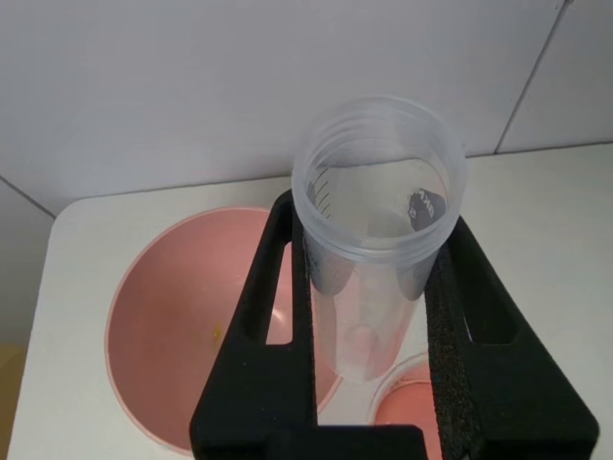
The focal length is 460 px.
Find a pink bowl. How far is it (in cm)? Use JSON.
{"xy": [180, 288], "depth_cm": 32.9}
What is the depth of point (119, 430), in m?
0.33
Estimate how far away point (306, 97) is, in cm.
31.2
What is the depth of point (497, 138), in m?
0.38
